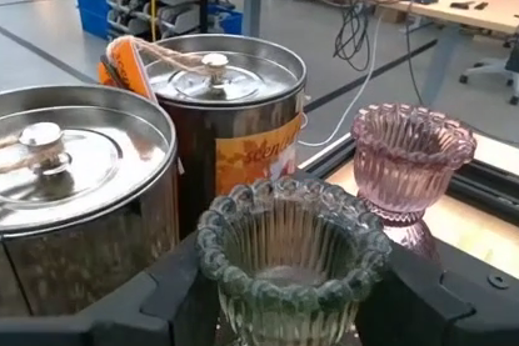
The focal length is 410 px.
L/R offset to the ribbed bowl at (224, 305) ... left: 1.5 cm
